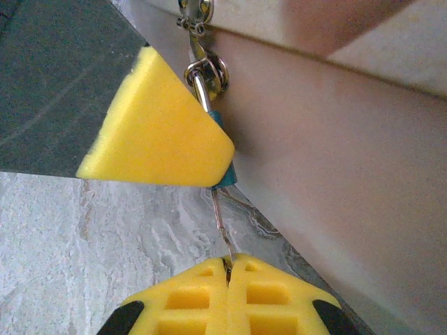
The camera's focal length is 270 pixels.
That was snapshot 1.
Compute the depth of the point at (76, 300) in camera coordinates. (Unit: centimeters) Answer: ~17.6 cm.
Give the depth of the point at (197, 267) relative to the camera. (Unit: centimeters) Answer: ~8.2 cm.
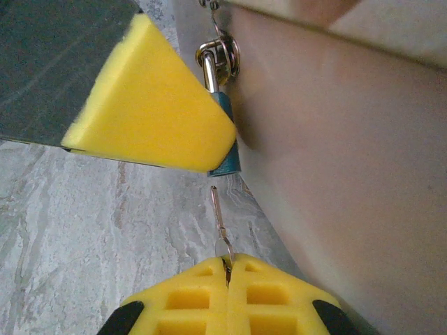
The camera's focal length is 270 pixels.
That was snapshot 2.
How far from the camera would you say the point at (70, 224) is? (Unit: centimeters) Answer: ~25.8 cm.
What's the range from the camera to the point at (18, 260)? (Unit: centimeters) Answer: ~25.4 cm.
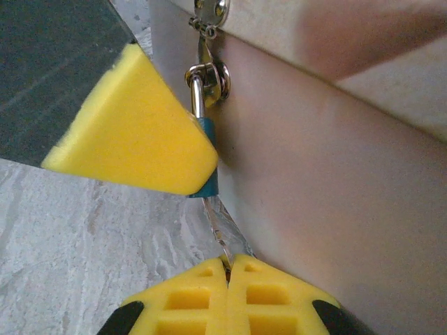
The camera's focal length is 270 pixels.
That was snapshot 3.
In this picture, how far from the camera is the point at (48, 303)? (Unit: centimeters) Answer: ~18.9 cm.
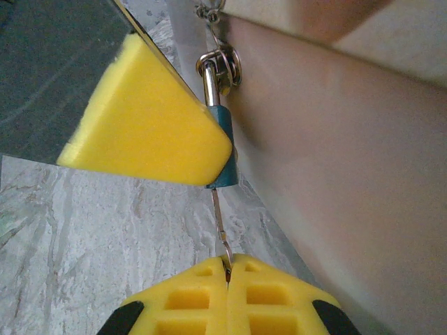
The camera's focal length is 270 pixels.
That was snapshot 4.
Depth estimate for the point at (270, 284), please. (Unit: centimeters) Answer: ~7.2 cm.
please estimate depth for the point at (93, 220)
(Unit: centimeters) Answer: ~26.8 cm.
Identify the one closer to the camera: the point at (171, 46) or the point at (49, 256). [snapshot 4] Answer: The point at (49, 256).
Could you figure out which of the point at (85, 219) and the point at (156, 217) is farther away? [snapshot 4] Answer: The point at (85, 219).
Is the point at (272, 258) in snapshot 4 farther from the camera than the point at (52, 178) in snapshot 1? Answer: Nope.
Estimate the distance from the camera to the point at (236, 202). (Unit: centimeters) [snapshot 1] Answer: ~18.3 cm.
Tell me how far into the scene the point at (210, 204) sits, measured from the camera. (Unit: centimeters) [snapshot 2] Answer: ~20.6 cm.
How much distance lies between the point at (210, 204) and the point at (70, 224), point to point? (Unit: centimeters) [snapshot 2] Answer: ~14.9 cm.
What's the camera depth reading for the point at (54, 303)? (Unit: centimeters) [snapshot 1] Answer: ~18.1 cm.
